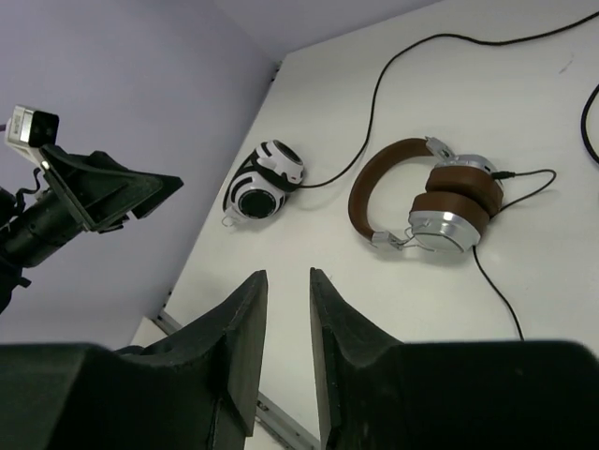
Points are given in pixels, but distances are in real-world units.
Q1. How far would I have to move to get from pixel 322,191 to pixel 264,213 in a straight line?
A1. 11.1 cm

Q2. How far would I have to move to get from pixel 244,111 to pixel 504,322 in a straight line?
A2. 80.0 cm

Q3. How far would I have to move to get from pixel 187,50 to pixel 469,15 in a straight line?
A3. 60.2 cm

